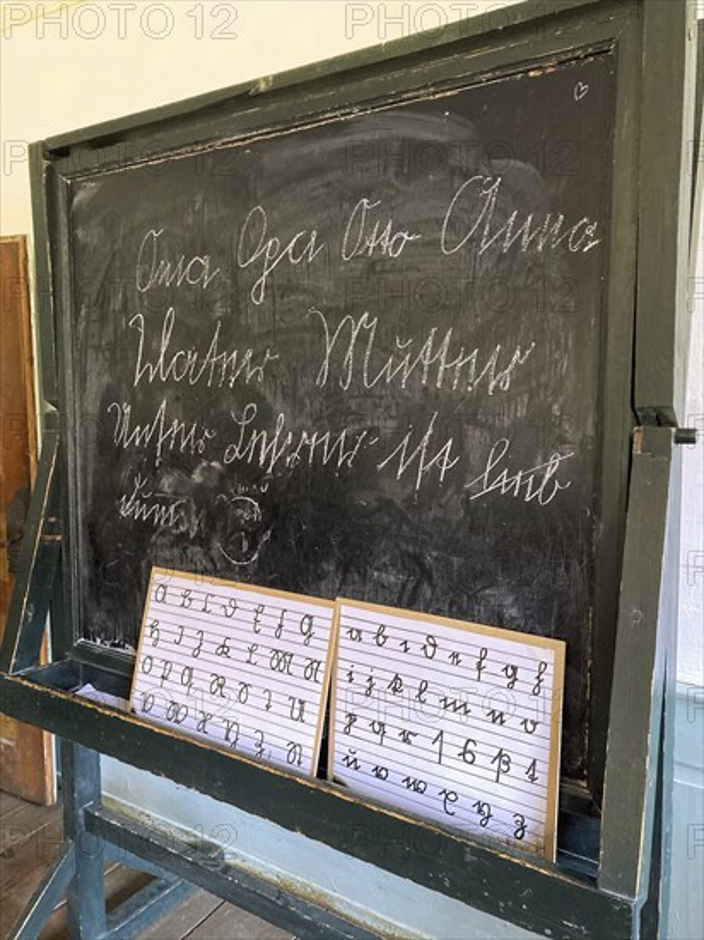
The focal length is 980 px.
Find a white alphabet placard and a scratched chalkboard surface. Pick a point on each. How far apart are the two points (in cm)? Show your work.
White alphabet placard: pixel (450, 720), depth ≈ 133.0 cm
Scratched chalkboard surface: pixel (356, 361), depth ≈ 142.0 cm
Difference in the image plane ≈ 51.6 cm
Depth difference = 142.0 - 133.0 = 9.0 cm
Total distance = √(difference in the image plane² + depth difference²) = √(51.6² + 9.0²) = 52.4 cm
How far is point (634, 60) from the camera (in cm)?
117.2
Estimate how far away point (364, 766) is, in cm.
138.2
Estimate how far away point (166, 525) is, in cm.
163.4
